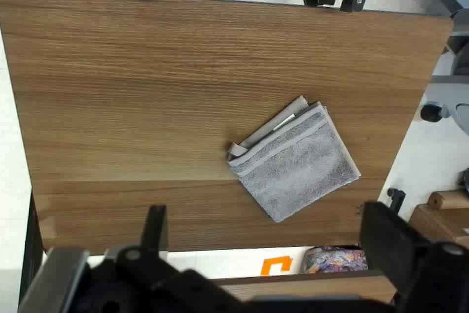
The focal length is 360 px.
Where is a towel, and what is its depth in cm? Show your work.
Position in the image: (296, 162)
Opposite edges: (246, 190), (340, 138)
Size in the image = √((340 - 246)² + (190 - 138)²) = 107 px
Physical size ≈ 17.7 cm
Depth = focal length × physical size / size in the image = 360 × 17.7 / 107 = 59.6 cm
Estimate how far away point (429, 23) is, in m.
0.530
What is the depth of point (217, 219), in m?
0.672
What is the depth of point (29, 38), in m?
0.462
